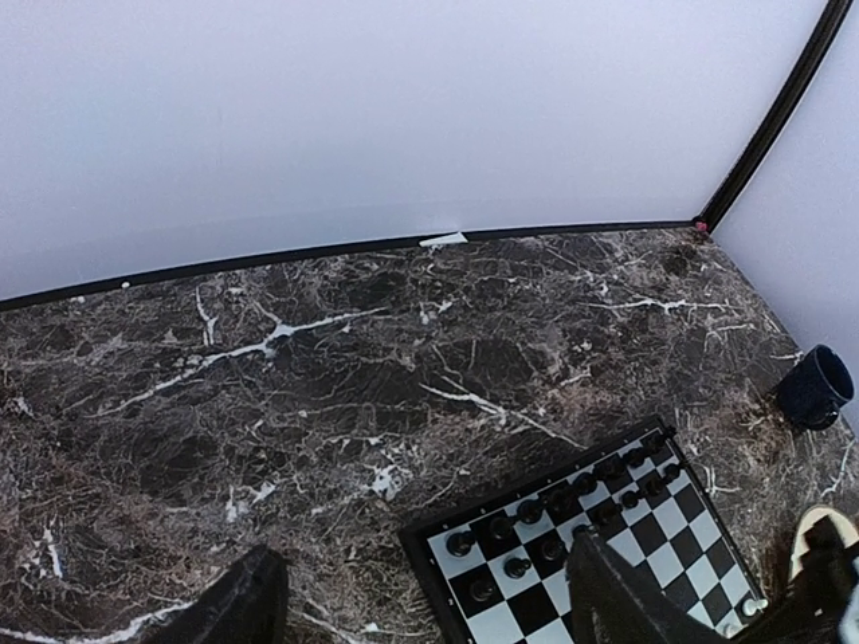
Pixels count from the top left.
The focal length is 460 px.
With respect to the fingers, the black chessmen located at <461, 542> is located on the right.
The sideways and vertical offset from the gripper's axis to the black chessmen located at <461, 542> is 26 millimeters right and 167 millimeters down.
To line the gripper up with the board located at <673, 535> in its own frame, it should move 218 millimeters right and 215 millimeters down.
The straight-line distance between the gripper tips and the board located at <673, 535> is 348 millimeters.
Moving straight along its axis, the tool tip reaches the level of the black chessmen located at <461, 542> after 142 millimeters.
